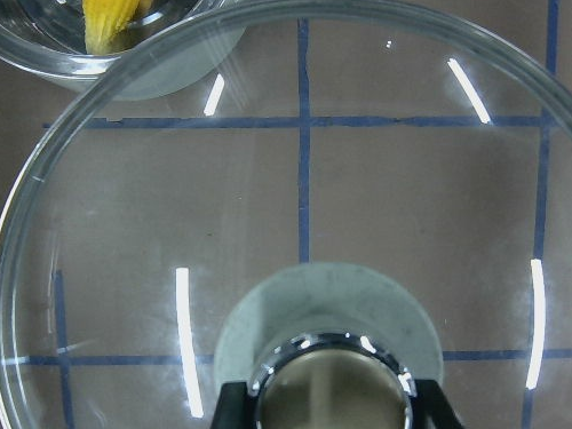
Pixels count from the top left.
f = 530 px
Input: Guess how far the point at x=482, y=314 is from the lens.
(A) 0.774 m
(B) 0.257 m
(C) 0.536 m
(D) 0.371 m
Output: C
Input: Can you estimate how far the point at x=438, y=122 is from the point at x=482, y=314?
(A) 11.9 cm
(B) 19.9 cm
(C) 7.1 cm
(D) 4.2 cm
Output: B
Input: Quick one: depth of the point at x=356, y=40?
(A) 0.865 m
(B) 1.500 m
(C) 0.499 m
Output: C
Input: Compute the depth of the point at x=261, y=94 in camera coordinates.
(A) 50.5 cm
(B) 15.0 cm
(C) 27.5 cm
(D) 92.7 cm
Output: A
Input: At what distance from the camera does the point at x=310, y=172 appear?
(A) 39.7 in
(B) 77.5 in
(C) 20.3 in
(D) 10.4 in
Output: C
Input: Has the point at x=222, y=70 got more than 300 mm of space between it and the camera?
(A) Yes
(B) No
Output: A
